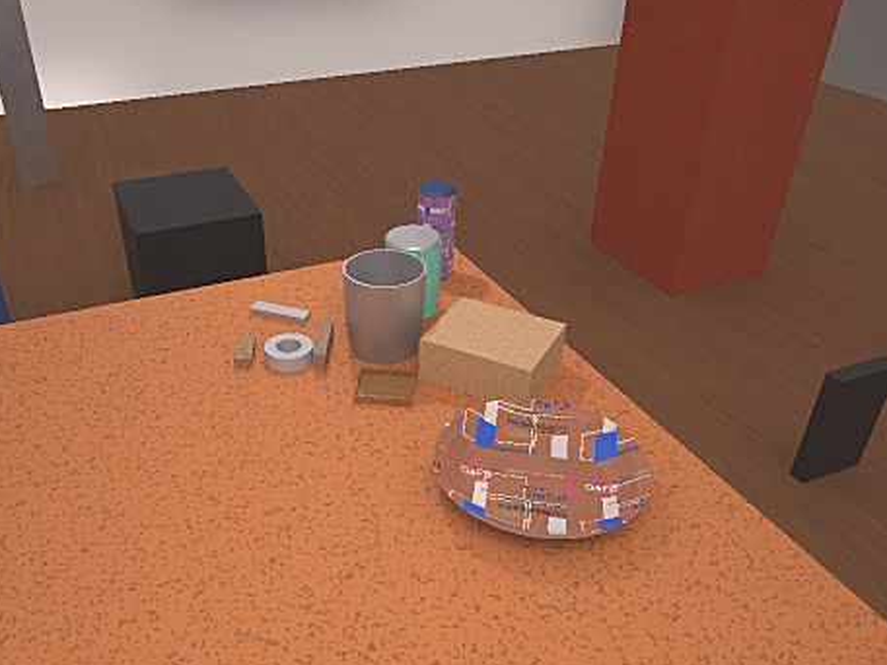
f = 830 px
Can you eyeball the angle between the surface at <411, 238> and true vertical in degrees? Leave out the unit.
88
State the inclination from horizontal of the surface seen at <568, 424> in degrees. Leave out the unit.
35
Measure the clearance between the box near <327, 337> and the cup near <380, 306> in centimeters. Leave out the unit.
2.0
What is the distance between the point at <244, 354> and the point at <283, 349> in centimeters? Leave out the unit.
5.2
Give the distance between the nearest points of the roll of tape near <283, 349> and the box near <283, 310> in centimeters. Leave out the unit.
5.1
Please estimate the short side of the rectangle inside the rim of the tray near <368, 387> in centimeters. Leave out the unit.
5.5
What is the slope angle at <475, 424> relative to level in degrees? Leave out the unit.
35
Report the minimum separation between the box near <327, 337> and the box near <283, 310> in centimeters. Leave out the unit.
3.8
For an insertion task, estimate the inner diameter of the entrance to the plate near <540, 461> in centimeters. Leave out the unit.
21.1
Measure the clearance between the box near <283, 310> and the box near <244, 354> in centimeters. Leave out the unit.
6.4
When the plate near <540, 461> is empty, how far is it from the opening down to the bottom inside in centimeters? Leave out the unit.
2.4
